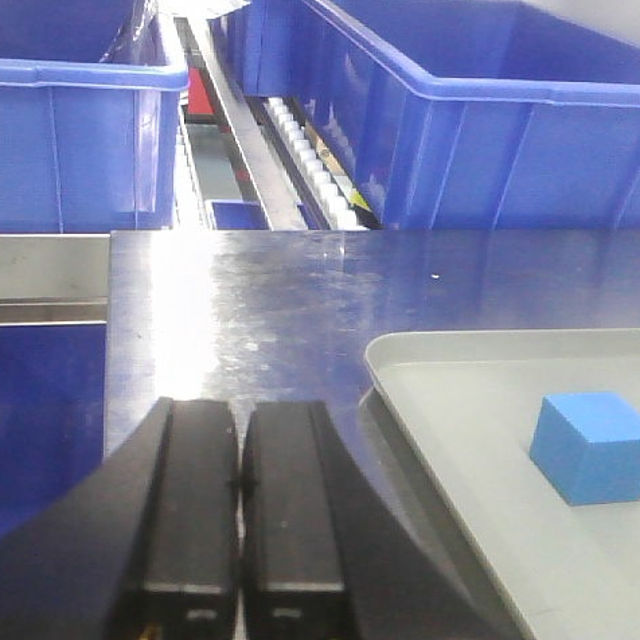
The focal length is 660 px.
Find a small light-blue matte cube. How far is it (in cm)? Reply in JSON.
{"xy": [593, 448], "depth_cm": 28.2}
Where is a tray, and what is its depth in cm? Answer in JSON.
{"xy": [581, 572], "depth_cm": 26.9}
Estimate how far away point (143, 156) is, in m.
0.568
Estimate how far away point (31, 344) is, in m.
1.167
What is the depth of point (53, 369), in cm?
119.6
